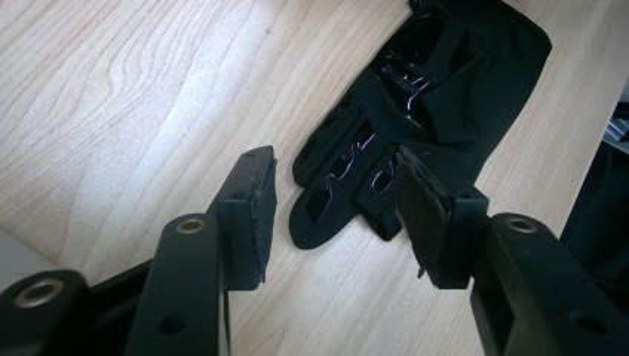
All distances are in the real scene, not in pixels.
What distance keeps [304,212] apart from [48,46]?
6.40 inches

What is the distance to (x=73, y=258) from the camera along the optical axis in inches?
6.09

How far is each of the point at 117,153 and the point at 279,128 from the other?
0.09 metres

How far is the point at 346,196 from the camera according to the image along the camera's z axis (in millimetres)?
174

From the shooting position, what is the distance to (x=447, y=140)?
0.19m

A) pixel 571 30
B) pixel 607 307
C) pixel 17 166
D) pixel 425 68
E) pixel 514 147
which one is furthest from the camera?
pixel 571 30

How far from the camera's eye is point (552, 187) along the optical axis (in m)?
0.22

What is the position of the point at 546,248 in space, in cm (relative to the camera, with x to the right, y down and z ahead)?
(4.7, 1.4, 6.5)

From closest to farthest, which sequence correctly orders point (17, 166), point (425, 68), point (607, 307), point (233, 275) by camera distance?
point (607, 307)
point (233, 275)
point (17, 166)
point (425, 68)

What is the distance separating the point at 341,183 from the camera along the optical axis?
0.573 feet

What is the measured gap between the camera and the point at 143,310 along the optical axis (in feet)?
0.17

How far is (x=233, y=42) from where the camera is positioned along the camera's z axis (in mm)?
193

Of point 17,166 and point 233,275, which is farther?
point 17,166

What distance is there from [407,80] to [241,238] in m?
0.16

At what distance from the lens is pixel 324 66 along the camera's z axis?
0.20 meters

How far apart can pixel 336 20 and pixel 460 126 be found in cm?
10.5

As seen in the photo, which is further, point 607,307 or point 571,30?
point 571,30

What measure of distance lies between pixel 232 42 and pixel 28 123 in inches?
4.47

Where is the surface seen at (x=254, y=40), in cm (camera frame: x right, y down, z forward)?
(-3.7, -8.4, 19.6)

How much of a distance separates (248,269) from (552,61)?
0.28 meters

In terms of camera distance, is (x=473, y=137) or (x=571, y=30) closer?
(x=473, y=137)

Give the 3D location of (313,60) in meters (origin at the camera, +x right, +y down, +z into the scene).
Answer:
(-0.001, -0.074, 0.201)

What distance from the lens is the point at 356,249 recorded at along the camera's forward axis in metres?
0.18
